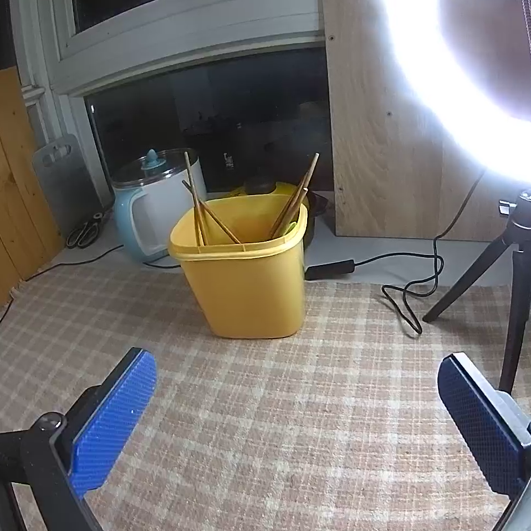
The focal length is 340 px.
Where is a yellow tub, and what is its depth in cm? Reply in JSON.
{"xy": [246, 287], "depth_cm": 34.5}
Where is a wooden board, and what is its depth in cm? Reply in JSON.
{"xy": [13, 144], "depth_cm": 50.5}
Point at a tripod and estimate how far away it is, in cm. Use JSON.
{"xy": [520, 229], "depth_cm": 24.8}
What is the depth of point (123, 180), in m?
0.519
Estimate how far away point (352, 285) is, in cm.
46.3
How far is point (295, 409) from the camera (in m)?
0.313
